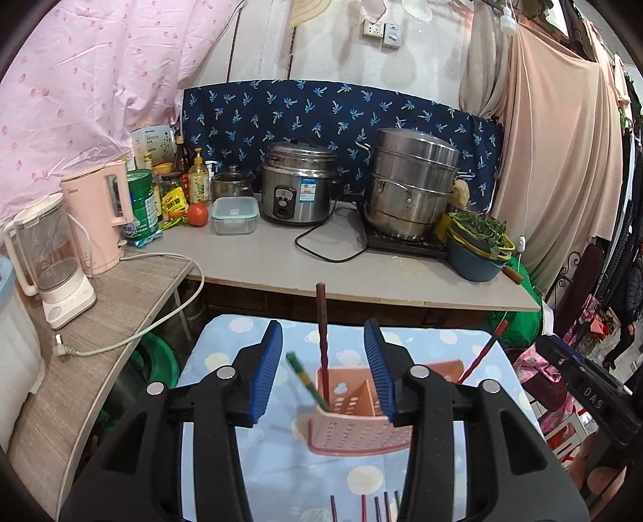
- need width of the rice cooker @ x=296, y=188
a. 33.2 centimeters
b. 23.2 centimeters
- b
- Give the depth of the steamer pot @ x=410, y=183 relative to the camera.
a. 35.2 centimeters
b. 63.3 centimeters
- b
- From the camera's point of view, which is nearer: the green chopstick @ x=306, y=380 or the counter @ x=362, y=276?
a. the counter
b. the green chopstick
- b
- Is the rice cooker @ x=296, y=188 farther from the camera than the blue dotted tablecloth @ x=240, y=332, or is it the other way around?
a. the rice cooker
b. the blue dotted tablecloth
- a
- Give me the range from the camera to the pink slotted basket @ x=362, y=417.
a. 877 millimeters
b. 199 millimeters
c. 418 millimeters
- b
